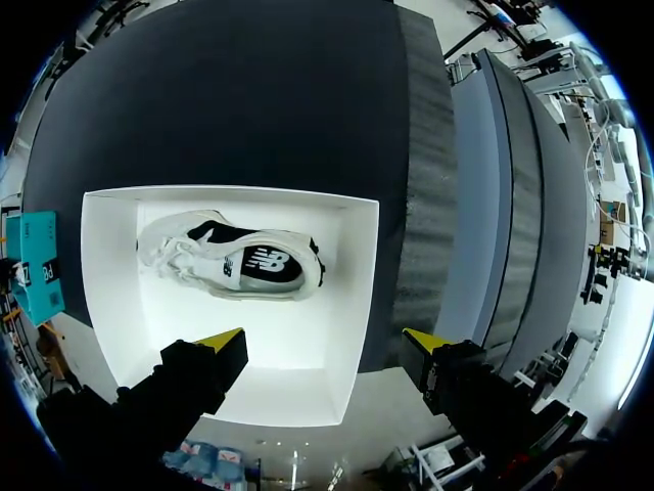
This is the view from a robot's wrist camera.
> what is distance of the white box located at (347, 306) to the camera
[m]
I'd estimate 0.271 m.
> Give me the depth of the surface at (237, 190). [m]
The depth is 0.189 m.
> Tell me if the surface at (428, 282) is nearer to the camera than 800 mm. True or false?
True
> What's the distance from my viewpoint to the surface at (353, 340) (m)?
Its depth is about 0.242 m.
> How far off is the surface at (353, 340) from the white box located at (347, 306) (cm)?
Approximately 4.6 cm.
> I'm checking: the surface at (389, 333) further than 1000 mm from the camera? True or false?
False
